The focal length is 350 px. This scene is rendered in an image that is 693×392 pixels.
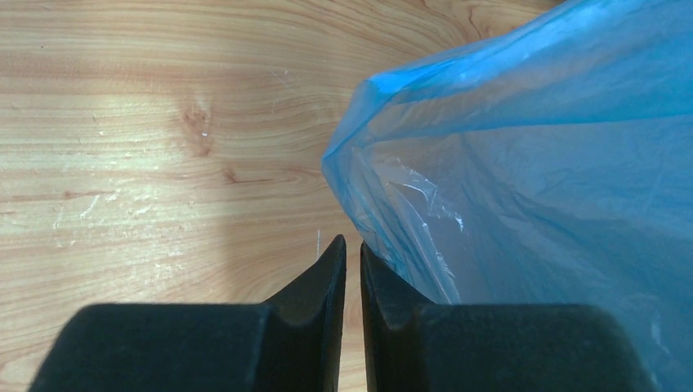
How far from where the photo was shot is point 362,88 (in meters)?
0.22

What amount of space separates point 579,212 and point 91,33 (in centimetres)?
32.1

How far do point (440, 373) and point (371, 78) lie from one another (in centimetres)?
21.5

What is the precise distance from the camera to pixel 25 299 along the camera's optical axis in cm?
16.6

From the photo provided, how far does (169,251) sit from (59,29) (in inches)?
4.72

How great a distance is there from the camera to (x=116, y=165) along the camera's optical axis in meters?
0.18

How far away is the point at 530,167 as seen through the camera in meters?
0.26

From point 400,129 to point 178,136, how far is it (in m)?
0.13

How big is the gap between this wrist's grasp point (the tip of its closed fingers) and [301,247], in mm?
72

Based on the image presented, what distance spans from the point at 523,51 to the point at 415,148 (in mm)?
115

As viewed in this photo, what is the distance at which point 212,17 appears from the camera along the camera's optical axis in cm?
19.3

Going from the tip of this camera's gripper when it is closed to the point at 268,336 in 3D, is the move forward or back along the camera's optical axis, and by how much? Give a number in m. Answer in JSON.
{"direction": "back", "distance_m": 0.112}

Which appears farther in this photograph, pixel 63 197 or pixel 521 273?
pixel 521 273

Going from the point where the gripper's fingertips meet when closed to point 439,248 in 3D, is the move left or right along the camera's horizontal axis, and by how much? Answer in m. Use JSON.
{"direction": "right", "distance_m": 0.059}

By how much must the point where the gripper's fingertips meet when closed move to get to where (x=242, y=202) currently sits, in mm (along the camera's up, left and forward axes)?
(17, 62, 51)

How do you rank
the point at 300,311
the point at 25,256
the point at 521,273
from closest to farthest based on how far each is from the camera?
1. the point at 300,311
2. the point at 25,256
3. the point at 521,273

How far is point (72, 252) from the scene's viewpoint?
17.2 cm

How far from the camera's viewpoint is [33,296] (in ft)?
0.55

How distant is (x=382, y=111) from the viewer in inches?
8.98

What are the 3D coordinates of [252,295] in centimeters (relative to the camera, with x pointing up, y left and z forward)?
(-5.5, 5.8, 20.3)

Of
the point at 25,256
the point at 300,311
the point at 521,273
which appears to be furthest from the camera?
the point at 521,273

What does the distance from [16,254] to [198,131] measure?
101mm

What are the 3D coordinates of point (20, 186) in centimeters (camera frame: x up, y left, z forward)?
(0.6, 15.7, 16.4)

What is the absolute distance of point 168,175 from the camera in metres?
0.19

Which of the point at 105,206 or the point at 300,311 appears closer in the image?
the point at 300,311

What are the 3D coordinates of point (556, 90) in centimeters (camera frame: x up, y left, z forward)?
(8.2, -15.2, 26.1)

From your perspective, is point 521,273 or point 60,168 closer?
point 60,168
